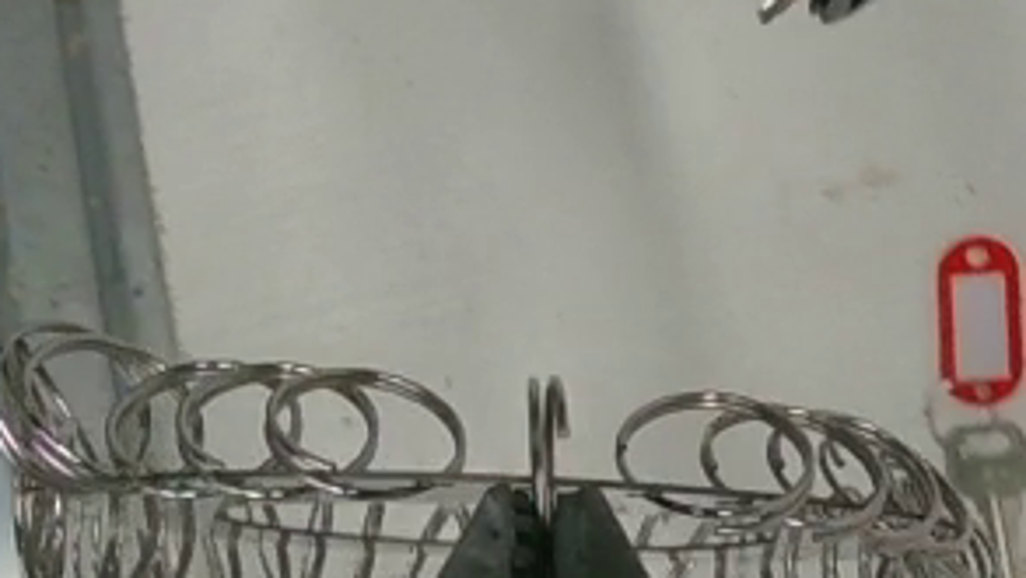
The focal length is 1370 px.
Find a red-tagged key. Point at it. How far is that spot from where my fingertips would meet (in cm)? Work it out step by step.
Where the fingertips would meet: pixel (548, 518), depth ≈ 14.9 cm
Red-tagged key: pixel (982, 274), depth ≈ 38.7 cm
Ahead = object depth − fingertip depth = 38.7 − 14.9 = 23.8 cm
Right of the fingertips ≈ 12.1 cm
Down from the fingertips ≈ -4.1 cm
Total distance = √(ahead² + right² + down²) = √(23.8² + 12.1² + (-4.1)²) = 27.0 cm
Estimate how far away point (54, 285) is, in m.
0.377
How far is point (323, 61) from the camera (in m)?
0.393
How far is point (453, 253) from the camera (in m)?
0.382
